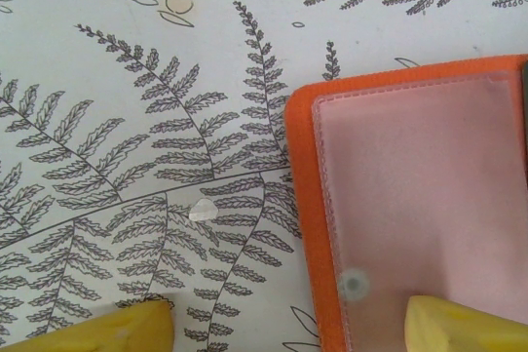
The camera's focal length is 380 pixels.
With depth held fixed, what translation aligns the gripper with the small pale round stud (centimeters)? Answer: 1.7 cm to the right and 0.5 cm up
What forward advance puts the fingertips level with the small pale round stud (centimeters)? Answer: Around 0.7 cm
